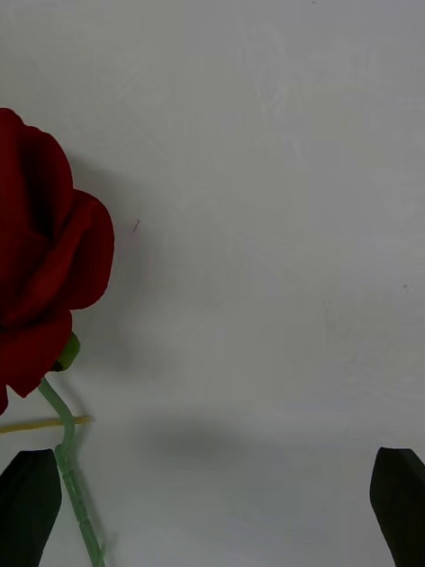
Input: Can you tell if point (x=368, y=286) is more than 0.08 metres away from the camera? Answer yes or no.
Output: Yes.
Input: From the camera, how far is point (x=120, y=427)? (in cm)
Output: 16 centimetres.
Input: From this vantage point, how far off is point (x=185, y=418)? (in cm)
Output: 16 centimetres.
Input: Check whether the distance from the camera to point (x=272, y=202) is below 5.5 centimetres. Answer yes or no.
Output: No.
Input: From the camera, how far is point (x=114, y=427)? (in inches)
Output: 6 inches.
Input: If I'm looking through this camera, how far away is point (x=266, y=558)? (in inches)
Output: 7 inches.
